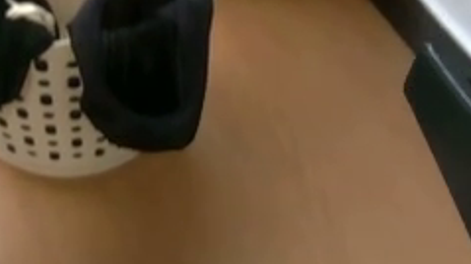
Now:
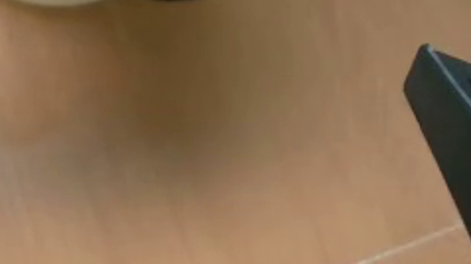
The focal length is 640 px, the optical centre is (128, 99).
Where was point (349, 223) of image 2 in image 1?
out of view
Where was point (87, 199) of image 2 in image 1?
out of view
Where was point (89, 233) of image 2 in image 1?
out of view
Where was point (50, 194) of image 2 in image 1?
out of view
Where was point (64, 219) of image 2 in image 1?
out of view
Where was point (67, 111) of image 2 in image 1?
out of view
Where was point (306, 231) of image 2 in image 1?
out of view
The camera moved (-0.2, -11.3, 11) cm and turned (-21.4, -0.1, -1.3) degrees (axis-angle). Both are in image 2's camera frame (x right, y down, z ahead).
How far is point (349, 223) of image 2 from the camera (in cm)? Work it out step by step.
Match in image 1: out of view, so can't triangulate
Estimated depth ≈ 73.4 cm
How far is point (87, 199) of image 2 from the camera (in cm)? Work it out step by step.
Match in image 1: out of view, so can't triangulate
Estimated depth ≈ 72.0 cm
